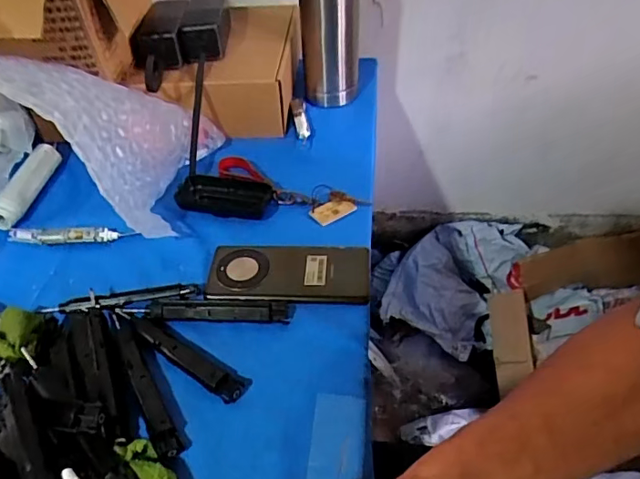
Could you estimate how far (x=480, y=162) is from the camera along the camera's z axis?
972 millimetres

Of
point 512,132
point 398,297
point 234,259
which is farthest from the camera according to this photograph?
point 398,297

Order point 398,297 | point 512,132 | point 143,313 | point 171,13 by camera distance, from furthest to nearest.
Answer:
point 398,297 → point 512,132 → point 171,13 → point 143,313

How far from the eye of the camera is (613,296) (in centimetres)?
97.4

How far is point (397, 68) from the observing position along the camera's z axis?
2.936ft

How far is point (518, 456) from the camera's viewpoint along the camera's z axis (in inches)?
11.88

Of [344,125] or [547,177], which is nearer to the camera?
[344,125]

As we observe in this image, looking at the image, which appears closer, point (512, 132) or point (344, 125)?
point (344, 125)

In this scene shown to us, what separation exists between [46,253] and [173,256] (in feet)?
0.482

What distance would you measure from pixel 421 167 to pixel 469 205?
13.4 centimetres

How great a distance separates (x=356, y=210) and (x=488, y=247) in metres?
0.566

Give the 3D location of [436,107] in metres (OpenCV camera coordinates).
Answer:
(0.199, -0.226, 0.916)

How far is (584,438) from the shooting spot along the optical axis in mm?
315

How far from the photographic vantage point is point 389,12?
818mm

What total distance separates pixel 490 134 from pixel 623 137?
21.9 cm

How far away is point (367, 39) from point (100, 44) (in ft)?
1.360

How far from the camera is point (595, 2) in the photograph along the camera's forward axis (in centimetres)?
79.5

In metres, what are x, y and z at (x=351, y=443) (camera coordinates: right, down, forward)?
(0.024, 0.159, 0.389)

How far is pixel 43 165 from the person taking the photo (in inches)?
25.47

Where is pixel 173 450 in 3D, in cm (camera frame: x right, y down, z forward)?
(-11.4, 16.5, 37.9)

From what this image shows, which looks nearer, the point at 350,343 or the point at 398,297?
the point at 350,343

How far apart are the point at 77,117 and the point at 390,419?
33.41 inches

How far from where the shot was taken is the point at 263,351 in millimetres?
450
